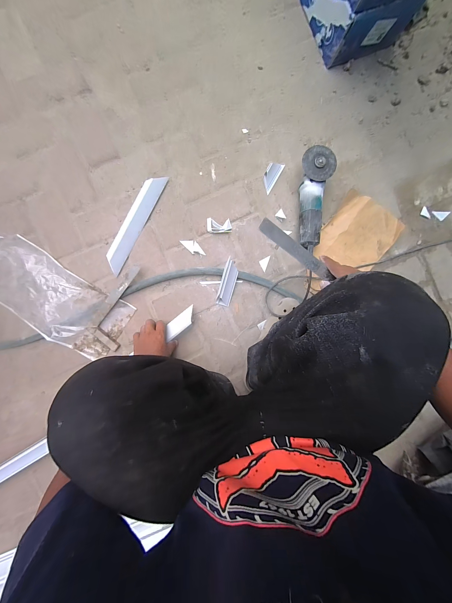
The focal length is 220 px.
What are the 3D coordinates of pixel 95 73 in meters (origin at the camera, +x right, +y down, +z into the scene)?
(-0.363, -0.635, 0.622)

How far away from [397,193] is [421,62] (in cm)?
42.0

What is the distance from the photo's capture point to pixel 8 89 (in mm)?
636

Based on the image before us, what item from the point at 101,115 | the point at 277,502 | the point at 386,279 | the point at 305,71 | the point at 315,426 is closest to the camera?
the point at 277,502

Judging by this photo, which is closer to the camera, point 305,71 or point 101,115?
point 101,115

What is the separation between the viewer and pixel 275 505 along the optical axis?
22.0 cm

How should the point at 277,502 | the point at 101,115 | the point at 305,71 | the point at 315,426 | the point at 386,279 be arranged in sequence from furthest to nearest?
the point at 305,71
the point at 101,115
the point at 315,426
the point at 386,279
the point at 277,502

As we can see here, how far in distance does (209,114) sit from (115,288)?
589 millimetres

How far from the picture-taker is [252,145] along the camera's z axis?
2.267 ft

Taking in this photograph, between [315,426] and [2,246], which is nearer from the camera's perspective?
[315,426]

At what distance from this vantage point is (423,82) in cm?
70.1

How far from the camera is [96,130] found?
2.068ft

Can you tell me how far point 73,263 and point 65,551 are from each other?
63.1cm

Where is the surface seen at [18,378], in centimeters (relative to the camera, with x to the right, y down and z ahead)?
(-62.3, 23.2, 66.9)

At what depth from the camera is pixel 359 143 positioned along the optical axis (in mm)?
709

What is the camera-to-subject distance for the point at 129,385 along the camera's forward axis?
0.823ft

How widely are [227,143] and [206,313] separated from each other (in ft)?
1.712

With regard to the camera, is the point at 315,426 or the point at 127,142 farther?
the point at 127,142

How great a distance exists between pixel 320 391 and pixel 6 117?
1046 mm

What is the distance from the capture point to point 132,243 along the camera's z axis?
2.085ft

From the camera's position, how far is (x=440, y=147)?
69.8cm

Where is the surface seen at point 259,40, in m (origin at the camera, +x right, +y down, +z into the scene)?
(0.102, -0.781, 0.667)

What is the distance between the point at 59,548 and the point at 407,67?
1.314 meters
